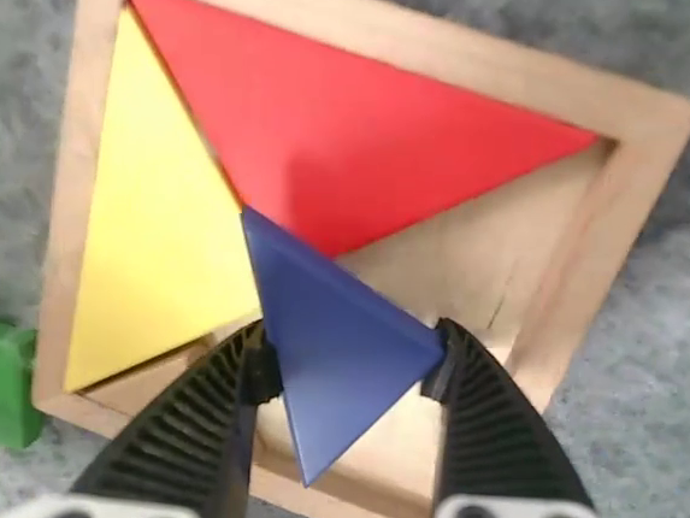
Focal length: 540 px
How far does pixel (269,371) sit from pixel (284,459)? Answer in cm.
4.7 centimeters

Find the depth of pixel (40,401). Answer in cm.
14.9 centimeters

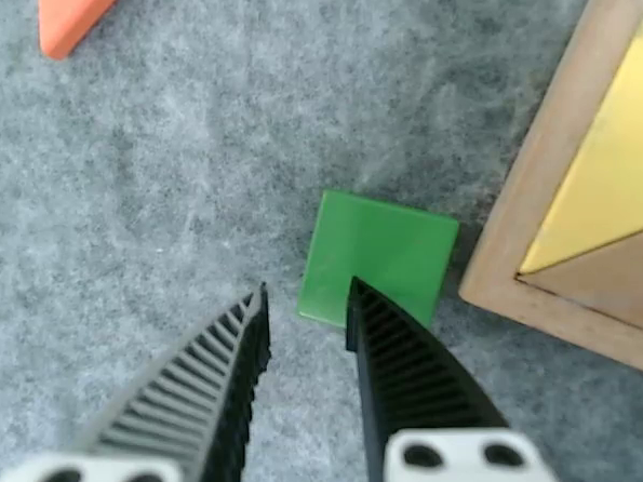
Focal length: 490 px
How far does pixel (623,293) sit from pixel (401,126)? Answer in cm.
6.9 centimeters

Find the depth of pixel (44,210). Answer in cm.
14.4 centimeters

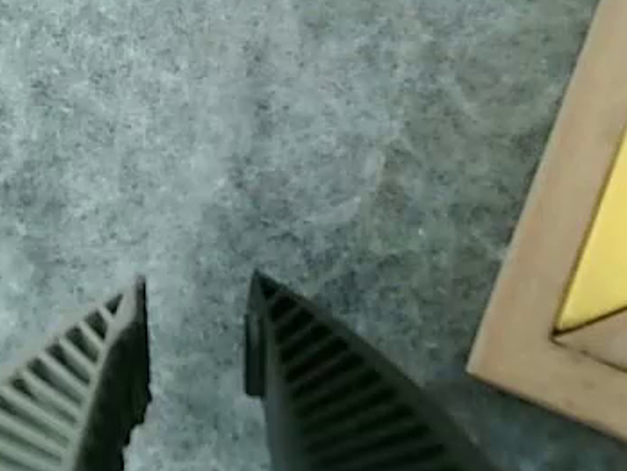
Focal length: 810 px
How far does pixel (406,353) sit from pixel (388,47)? Answer in cm.
5.6 centimeters

Find the depth of pixel (24,283). Answer in cm.
15.1 centimeters

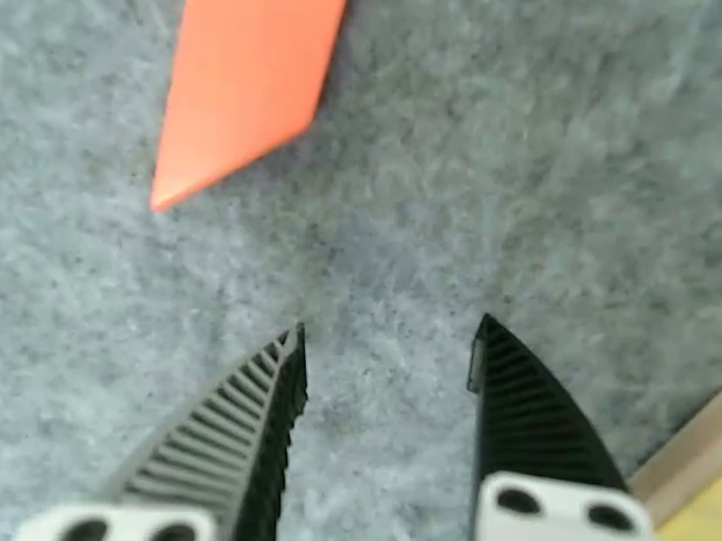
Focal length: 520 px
How far does pixel (422,358) sit from pixel (478,108)? Answer in cm.
6.0 centimeters

Find the depth of pixel (422,358). Answer in cm.
12.9 centimeters

